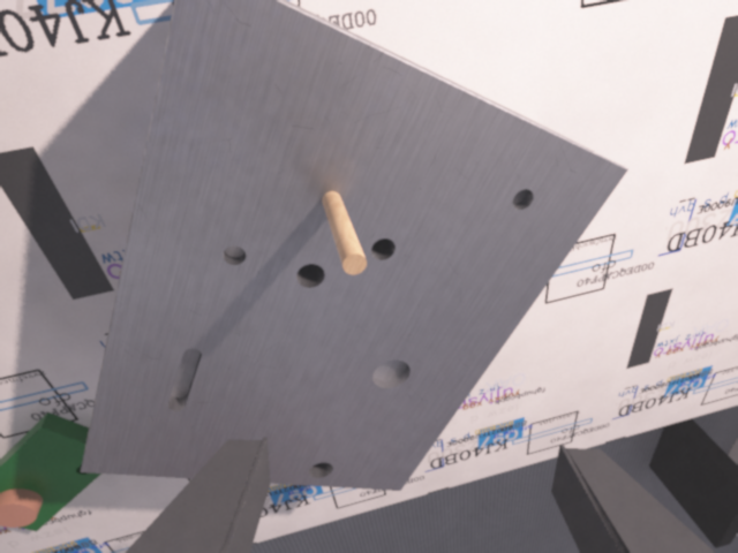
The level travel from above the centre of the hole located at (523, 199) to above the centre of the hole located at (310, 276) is 8.6 centimetres.
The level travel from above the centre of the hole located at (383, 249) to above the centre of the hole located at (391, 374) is 6.8 centimetres.
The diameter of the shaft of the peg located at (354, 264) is 0.7 centimetres.
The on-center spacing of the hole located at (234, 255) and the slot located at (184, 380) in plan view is 6.3 centimetres.
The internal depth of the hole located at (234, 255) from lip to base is 0.6 centimetres.
